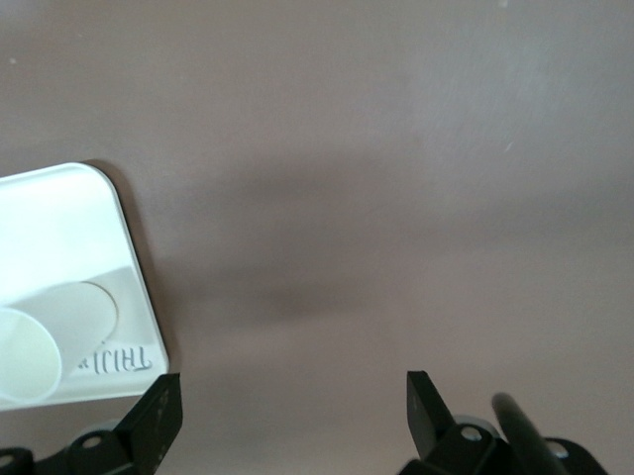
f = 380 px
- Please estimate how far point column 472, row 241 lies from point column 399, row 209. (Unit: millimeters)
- 63 millimeters.
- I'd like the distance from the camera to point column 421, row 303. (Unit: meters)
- 0.322 meters.
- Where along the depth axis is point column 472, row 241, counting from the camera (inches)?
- 12.0 inches.
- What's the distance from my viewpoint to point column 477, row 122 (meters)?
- 0.284 meters.
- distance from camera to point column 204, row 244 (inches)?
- 13.1 inches.
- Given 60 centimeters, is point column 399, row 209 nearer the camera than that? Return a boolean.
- True
